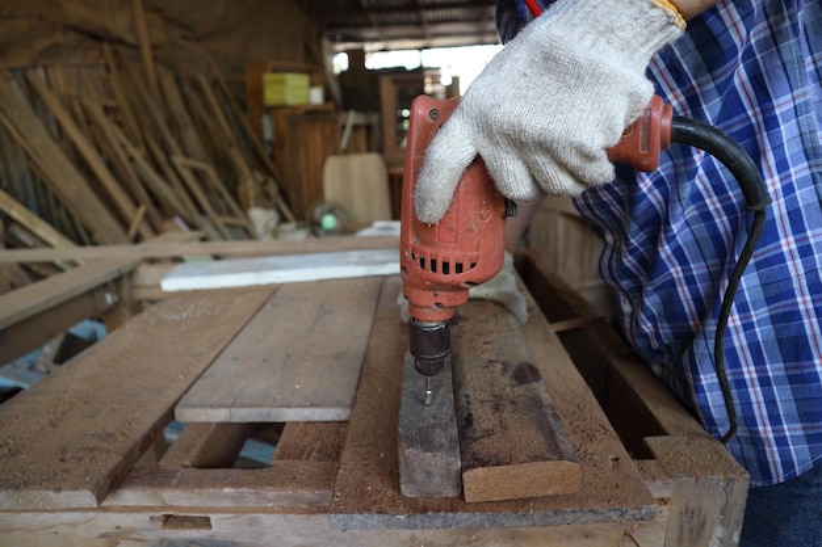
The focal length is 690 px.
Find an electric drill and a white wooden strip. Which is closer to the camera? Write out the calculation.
Electric drill: at (473, 227), depth ≈ 52.1 cm
White wooden strip: at (281, 270), depth ≈ 96.7 cm
Compare the depths: 52.1 < 96.7
Closer to the camera: electric drill
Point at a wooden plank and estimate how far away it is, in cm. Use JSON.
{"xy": [402, 512], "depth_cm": 47.2}
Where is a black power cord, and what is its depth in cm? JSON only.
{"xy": [753, 205], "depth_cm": 50.4}
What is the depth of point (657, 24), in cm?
45.5
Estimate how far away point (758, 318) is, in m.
0.565
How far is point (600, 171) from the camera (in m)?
0.470
